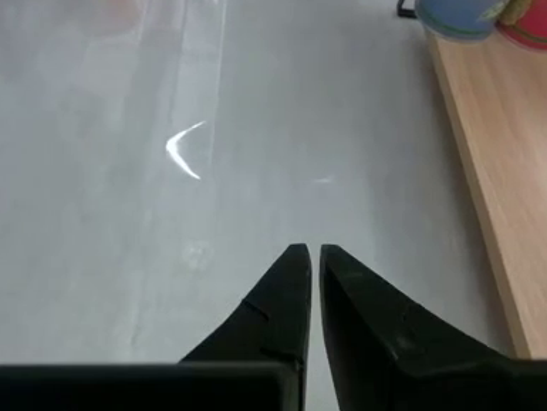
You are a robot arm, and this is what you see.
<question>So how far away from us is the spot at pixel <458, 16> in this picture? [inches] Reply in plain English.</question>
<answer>Seen from the camera, the spot at pixel <458, 16> lies at a depth of 13.6 inches.</answer>
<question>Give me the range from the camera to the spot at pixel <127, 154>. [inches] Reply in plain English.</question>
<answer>Relative to the camera, the spot at pixel <127, 154> sits at a depth of 13.1 inches.</answer>
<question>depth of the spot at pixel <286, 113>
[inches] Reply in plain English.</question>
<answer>From the viewpoint of this photo, the spot at pixel <286, 113> is 14.5 inches away.</answer>
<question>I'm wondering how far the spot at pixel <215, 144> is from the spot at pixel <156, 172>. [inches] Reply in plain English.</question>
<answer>Going straight from the spot at pixel <156, 172> to the spot at pixel <215, 144> covers 1.9 inches.</answer>
